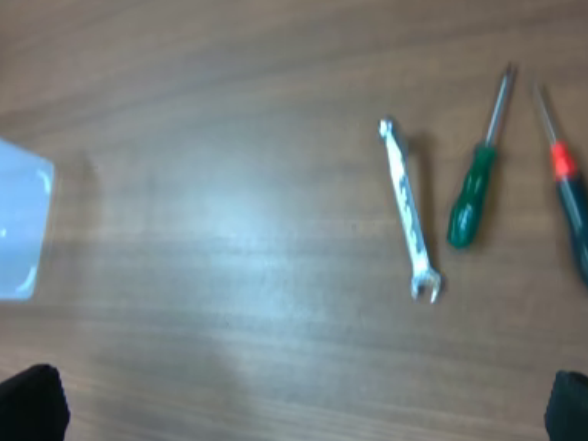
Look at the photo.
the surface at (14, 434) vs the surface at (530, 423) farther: The surface at (530, 423)
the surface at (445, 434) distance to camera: 31.3 cm
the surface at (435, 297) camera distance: 33.6 cm
